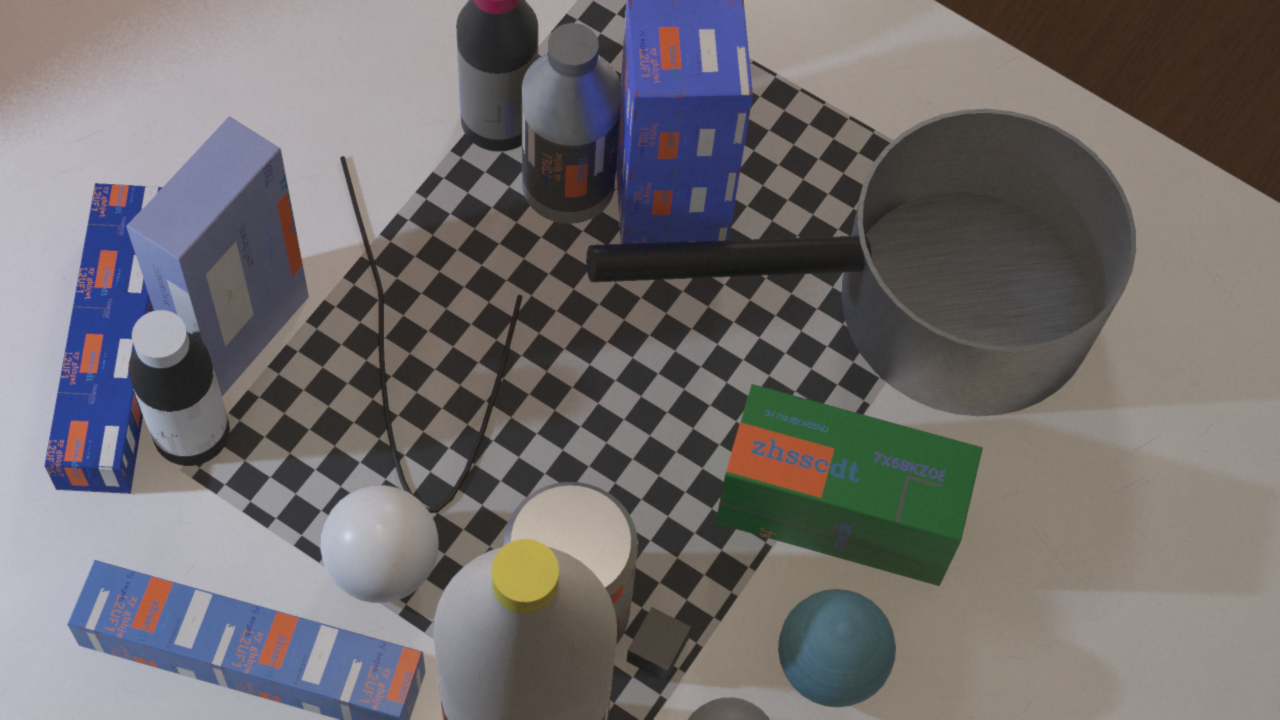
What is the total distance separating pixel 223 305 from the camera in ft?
4.142

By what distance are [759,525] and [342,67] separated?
0.431 meters

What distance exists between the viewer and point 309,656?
122.4 centimetres

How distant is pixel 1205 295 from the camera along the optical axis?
140.2 cm

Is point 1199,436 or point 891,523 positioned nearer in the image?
point 891,523

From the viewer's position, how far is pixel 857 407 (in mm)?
1353

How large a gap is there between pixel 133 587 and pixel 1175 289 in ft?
2.242

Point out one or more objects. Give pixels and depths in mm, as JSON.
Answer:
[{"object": "box", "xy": [101, 353], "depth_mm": 1305}, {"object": "pot", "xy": [954, 256], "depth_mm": 1401}]

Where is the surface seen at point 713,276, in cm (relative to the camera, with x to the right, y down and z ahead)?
(4.4, -4.9, 127.8)

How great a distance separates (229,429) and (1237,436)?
62.9 cm

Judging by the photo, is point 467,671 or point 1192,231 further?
point 1192,231

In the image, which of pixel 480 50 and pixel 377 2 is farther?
pixel 377 2

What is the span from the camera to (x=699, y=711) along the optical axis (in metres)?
1.215

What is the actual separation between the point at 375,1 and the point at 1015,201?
17.89 inches

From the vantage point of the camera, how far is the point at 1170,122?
2602 mm

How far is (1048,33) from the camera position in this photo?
8.705 feet

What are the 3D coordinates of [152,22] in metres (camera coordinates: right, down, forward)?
(-0.330, -0.228, 1.460)

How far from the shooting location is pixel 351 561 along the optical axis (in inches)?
48.41
